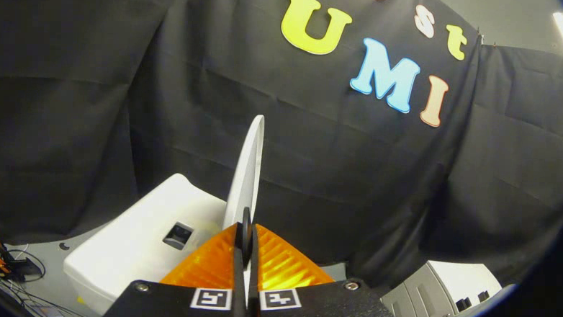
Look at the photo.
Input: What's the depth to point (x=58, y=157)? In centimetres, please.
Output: 50.8 cm
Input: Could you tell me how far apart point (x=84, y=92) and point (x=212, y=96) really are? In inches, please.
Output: 20.7 in
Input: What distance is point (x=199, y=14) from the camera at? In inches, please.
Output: 31.0 in
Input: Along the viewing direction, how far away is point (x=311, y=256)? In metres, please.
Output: 1.240 m
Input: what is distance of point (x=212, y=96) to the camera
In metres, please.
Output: 0.927 m
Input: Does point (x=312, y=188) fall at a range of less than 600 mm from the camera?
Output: no
